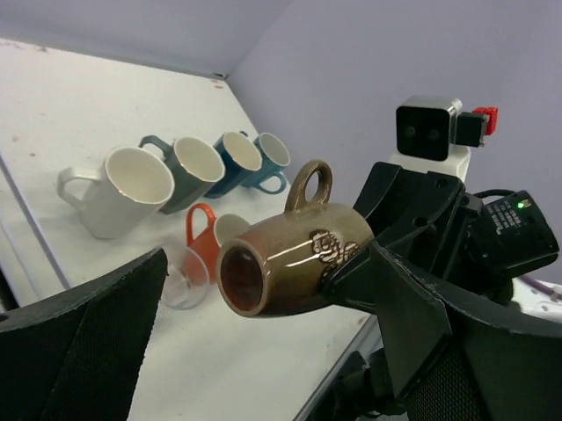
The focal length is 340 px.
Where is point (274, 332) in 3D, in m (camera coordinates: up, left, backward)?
(-0.204, 0.010, -0.569)

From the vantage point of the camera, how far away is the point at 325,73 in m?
0.831

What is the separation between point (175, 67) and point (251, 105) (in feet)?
0.740

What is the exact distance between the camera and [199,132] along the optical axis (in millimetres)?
724

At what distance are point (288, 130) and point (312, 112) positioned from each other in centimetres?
8.1

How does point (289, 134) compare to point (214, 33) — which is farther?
point (289, 134)

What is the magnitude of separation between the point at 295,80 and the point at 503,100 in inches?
18.53

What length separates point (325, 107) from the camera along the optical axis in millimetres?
846

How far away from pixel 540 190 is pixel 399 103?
32.7 cm

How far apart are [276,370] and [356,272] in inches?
15.91

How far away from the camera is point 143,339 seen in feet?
0.442

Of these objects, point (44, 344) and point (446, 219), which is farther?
point (446, 219)

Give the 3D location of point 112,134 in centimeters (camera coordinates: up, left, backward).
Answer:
(12.3, 27.4, -55.7)

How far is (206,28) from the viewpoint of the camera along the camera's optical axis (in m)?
0.768

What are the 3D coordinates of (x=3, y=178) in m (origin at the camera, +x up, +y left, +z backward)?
(0.038, 0.329, -0.408)

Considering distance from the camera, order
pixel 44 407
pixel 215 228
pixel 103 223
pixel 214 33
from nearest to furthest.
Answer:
pixel 44 407, pixel 103 223, pixel 215 228, pixel 214 33

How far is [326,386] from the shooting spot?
57.4cm

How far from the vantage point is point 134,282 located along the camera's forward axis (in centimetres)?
12.9

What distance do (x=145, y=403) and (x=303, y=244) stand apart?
324 mm

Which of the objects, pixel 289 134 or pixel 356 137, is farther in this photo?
pixel 289 134

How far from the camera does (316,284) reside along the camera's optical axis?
18.1 centimetres

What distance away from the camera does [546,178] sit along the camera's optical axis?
2.090 ft

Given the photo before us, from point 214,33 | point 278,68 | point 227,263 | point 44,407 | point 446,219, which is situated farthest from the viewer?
point 278,68
